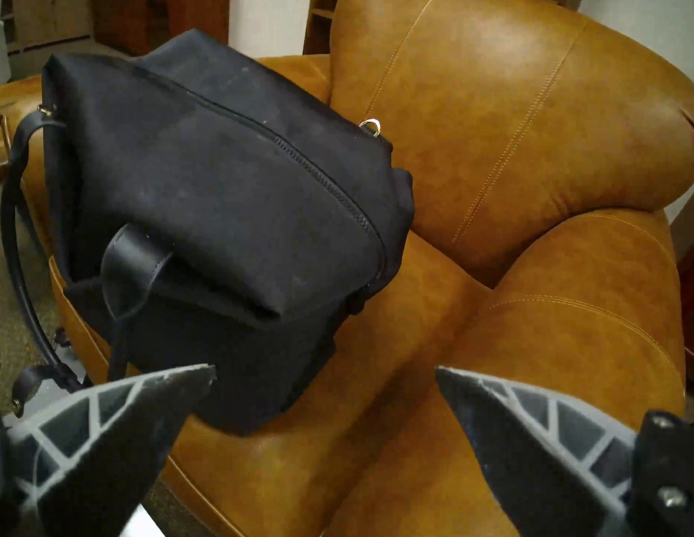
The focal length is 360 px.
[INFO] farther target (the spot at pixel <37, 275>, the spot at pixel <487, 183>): spot at pixel <37, 275>
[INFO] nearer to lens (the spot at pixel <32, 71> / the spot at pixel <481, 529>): spot at pixel <481, 529>
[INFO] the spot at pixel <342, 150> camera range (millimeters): 288
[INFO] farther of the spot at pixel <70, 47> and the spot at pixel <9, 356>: spot at pixel <70, 47>
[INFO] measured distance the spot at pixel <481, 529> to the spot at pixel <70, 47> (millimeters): 4290
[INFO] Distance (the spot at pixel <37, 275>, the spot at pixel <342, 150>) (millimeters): 1185
